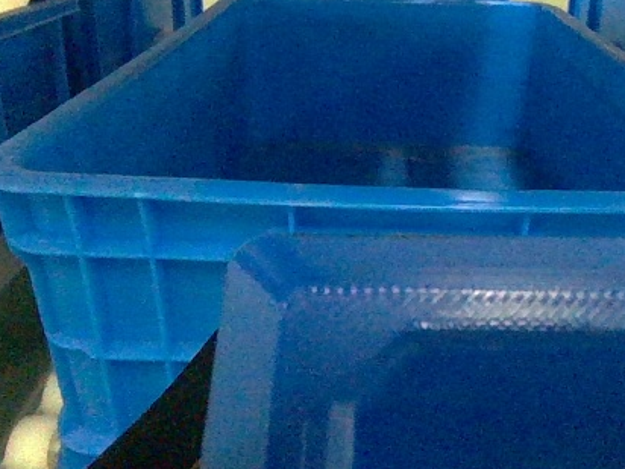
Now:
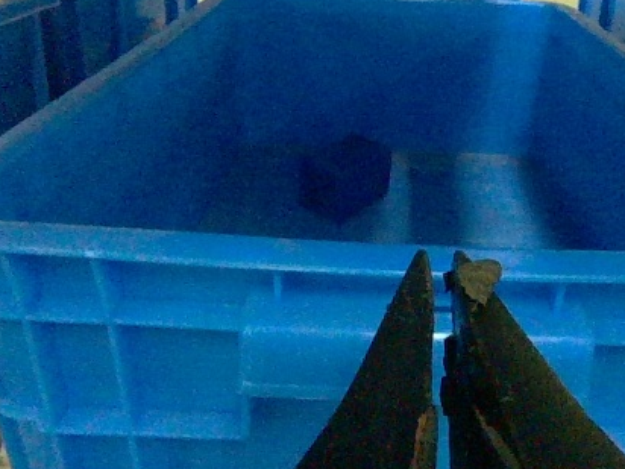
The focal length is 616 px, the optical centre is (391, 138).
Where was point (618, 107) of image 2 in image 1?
[595, 93]
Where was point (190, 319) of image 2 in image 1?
[218, 253]
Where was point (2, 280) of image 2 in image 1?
[62, 221]
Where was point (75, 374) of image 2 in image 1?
[120, 305]
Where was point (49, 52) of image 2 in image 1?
[69, 56]
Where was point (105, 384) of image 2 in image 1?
[145, 315]
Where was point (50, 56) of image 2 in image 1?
[70, 60]
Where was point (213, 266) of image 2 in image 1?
[238, 203]
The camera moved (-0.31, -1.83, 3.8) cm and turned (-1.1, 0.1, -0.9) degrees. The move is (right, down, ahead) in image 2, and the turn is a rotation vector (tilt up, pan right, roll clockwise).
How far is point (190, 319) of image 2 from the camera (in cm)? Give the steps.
Match in image 1: (218, 253)
Lens distortion: small
Corrected for the turn = (218, 253) rotated by (1.1, -0.1, 0.9) degrees = (216, 238)
Parallax in y = 238 - 319 = -81 px
Pixels from centre = 238 - 138 = 100 px
Depth = (focal length * move down - pixels from centre * move ahead) / parallax = (616 * (-1.83) - 100 * 3.8) / (-81) = (-1127.28 - 380) / (-81) = -1507.28 / (-81) = 18.6 cm
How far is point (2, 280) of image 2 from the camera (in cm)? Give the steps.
Match in image 1: (62, 221)
Lens distortion: small
Corrected for the turn = (62, 221) rotated by (1.1, -0.1, 0.9) degrees = (60, 204)
Parallax in y = 204 - 280 = -76 px
Pixels from centre = 204 - 138 = 66 px
Depth = (focal length * move down - pixels from centre * move ahead) / parallax = (616 * (-1.83) - 66 * 3.8) / (-76) = (-1127.28 - 250.8) / (-76) = -1378.08 / (-76) = 18.1 cm
